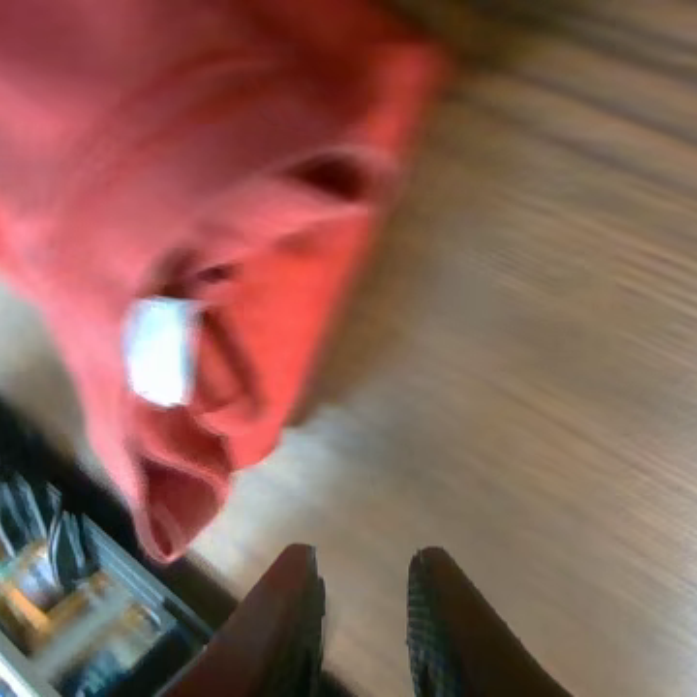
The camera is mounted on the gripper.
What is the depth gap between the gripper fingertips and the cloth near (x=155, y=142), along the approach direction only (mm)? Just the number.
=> 61
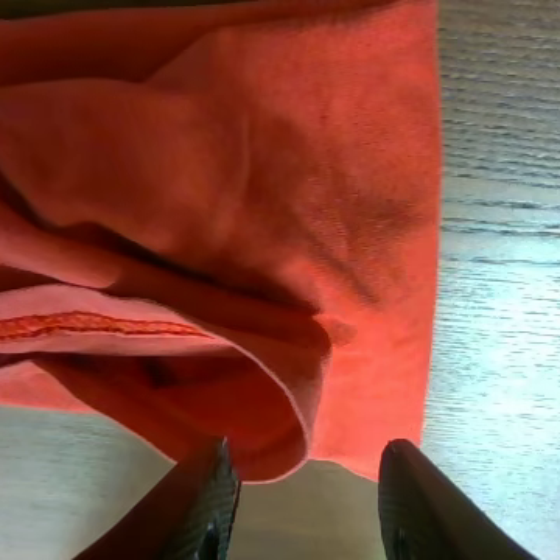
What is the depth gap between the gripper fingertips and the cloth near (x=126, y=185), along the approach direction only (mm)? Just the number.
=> 68
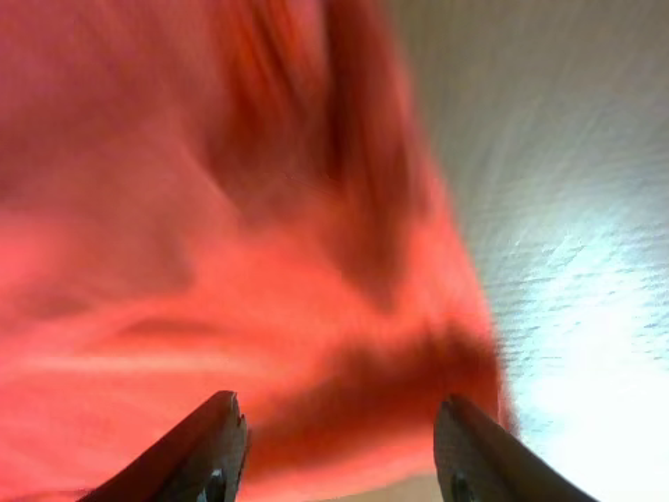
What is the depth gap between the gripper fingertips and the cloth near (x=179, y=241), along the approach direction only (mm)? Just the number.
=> 34
